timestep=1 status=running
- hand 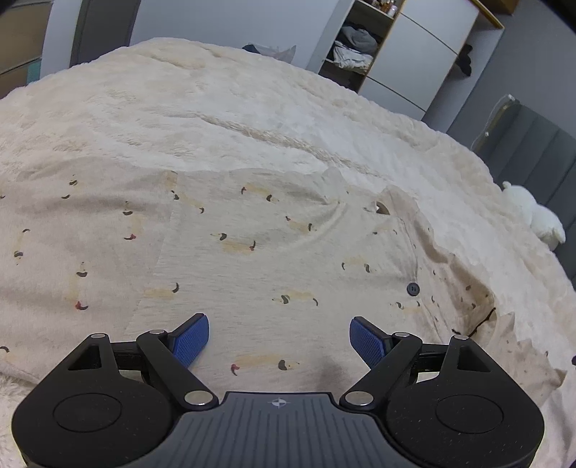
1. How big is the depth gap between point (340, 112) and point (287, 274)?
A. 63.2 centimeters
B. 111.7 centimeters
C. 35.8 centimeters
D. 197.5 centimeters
A. 63.2 centimeters
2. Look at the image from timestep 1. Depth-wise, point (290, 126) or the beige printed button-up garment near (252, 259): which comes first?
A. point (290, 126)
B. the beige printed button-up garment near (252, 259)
B. the beige printed button-up garment near (252, 259)
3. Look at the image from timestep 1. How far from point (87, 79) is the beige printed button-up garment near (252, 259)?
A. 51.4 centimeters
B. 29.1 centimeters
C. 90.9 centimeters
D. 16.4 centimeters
A. 51.4 centimeters
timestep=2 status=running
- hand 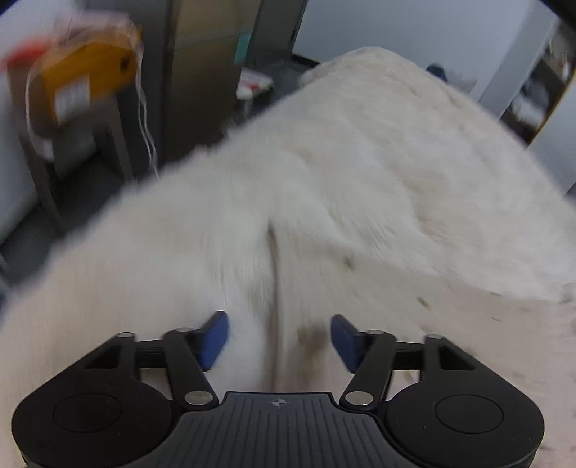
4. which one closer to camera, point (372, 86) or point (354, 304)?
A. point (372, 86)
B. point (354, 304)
B. point (354, 304)
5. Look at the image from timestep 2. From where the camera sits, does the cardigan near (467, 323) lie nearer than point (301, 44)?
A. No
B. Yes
B. Yes
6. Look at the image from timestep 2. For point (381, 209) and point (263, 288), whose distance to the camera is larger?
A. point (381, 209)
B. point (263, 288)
A. point (381, 209)
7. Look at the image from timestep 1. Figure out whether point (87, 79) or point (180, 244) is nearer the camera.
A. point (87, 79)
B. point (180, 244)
B. point (180, 244)
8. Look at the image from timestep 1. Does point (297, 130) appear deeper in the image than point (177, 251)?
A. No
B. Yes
B. Yes
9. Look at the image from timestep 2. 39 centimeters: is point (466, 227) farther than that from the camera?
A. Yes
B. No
B. No
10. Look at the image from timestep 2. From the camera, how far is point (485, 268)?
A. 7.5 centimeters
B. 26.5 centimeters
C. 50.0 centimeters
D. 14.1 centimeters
B. 26.5 centimeters
